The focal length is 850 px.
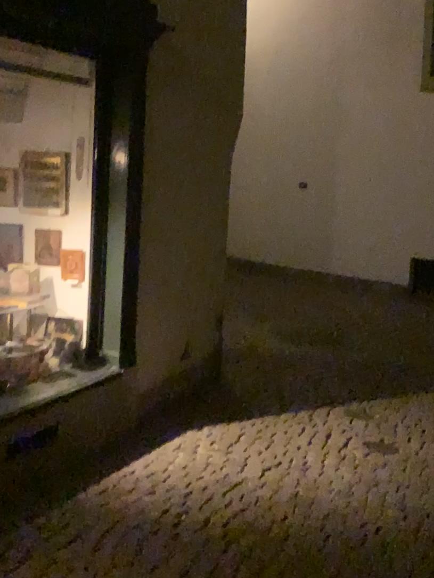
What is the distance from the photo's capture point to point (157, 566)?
3464mm

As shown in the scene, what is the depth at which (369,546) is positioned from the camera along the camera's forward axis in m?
3.72

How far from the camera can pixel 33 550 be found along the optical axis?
356 centimetres

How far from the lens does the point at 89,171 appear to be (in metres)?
4.78

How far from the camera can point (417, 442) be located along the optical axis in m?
4.98

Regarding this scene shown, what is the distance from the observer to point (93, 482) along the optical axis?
14.0ft

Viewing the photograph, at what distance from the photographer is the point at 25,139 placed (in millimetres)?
4859

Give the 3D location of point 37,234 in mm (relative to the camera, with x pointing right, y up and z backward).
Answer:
(-1018, 313, -4936)

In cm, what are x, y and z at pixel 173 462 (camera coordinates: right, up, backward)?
(-22, -88, -451)

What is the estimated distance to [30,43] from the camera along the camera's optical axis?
4129 mm

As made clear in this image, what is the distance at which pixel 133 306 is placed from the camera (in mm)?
5054
